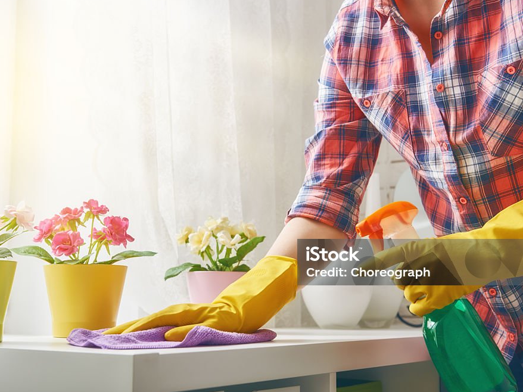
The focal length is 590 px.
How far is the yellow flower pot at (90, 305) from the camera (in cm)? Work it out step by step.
Edges: (43, 269), (127, 269)
Actual size: about 12.8 cm
Apparent size = 127 - 43 = 84 px
Depth = focal length * actual size / apparent size = 590 * 12.8 / 84 = 89.9 cm
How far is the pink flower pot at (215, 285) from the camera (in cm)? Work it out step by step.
Edges: (186, 275), (244, 272)
Actual size: about 11.2 cm
Apparent size = sqrt((244 - 186)^2 + (275 - 272)^2) = 58 px
Depth = focal length * actual size / apparent size = 590 * 11.2 / 58 = 113.9 cm
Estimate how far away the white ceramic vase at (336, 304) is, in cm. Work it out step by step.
Edges: (301, 294), (372, 294)
Actual size: about 15.7 cm
Apparent size = 372 - 301 = 71 px
Depth = focal length * actual size / apparent size = 590 * 15.7 / 71 = 130.5 cm
